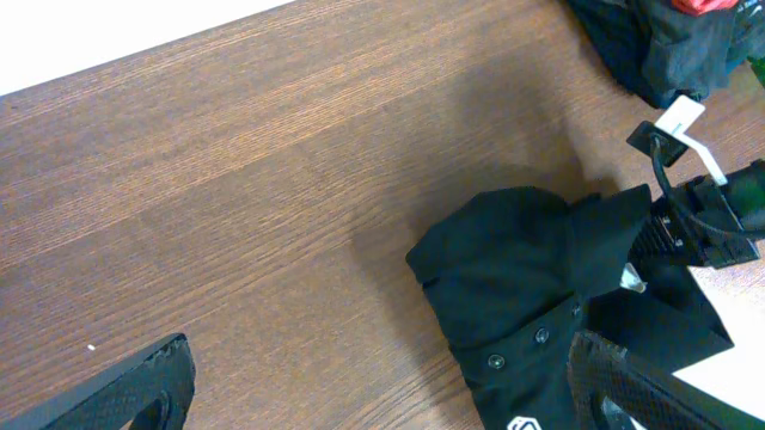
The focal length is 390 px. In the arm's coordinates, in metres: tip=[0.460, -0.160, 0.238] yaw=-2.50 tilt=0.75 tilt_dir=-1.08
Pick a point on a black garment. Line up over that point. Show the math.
Black garment: pixel (516, 263)
Going straight down, the gripper lands at: (339, 336)
Offset right in the image ≈ 0.122 m
Offset up in the image ≈ 0.053 m
Image right, in the arm's axes = (cos(yaw), sin(yaw)) = (cos(-2.50), sin(-2.50)) = (-0.801, -0.598)
Image up, in the arm's axes = (-sin(yaw), cos(yaw)) = (0.598, -0.801)
Move = offset right * image right + offset up * image up = 0.122 * (-0.801, -0.598) + 0.053 * (0.598, -0.801) = (-0.066, -0.115) m
Target = tip + move = (0.460, -0.160) + (-0.066, -0.115) = (0.394, -0.275) m
Distance to move = sqrt((-0.066)^2 + (-0.115)^2) = 0.133 m
Lined up to begin with (within 0.02 m)? 0.133 >= 0.02, so no
